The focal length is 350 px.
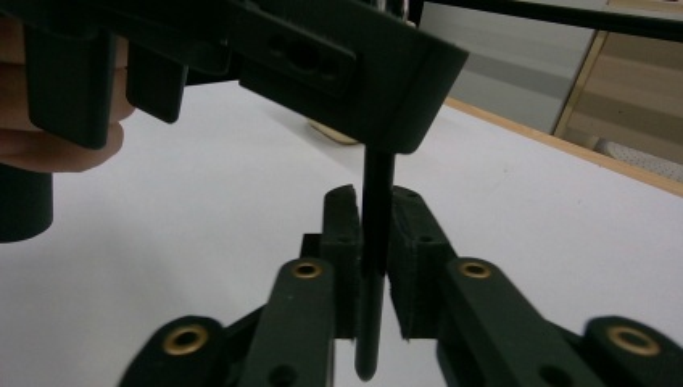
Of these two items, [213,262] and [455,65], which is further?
[213,262]

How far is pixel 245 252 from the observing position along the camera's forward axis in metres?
0.211

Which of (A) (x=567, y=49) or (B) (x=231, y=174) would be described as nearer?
(B) (x=231, y=174)

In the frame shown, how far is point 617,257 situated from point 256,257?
0.787ft

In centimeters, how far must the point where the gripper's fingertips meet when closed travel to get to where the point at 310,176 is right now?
18.4

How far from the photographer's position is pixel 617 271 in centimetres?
22.3

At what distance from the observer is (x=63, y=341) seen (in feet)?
0.511

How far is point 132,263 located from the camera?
0.197 metres

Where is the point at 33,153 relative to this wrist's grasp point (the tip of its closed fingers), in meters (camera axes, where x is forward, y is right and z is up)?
(0.013, -0.120, 0.023)

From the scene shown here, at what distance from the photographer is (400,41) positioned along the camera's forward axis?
0.213ft

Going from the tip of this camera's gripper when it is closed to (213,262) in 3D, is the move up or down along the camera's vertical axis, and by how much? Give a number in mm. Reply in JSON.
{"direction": "down", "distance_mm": 31}

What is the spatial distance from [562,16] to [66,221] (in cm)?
114.8

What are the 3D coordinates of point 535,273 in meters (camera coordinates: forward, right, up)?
(0.216, 0.122, -0.049)

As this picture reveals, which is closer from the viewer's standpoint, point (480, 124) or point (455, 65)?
point (455, 65)

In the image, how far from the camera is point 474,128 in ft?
1.356

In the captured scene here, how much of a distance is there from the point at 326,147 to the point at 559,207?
0.208m

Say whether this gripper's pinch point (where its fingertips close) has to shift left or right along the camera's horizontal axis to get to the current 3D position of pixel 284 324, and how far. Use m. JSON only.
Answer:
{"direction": "left", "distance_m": 0.018}

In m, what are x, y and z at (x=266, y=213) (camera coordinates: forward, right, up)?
(0.245, -0.051, -0.013)

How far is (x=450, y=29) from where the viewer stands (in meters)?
1.505

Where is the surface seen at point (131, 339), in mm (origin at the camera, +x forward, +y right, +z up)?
(159, -96, -67)

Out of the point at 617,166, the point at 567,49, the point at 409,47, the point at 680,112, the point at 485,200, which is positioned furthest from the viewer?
the point at 567,49

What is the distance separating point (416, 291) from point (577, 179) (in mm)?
326

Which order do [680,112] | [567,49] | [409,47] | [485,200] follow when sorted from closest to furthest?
[409,47] < [485,200] < [680,112] < [567,49]

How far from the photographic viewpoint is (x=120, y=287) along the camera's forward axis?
0.182 meters

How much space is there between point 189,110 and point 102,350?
11.56 inches

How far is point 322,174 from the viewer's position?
0.295m

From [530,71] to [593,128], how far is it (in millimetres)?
303
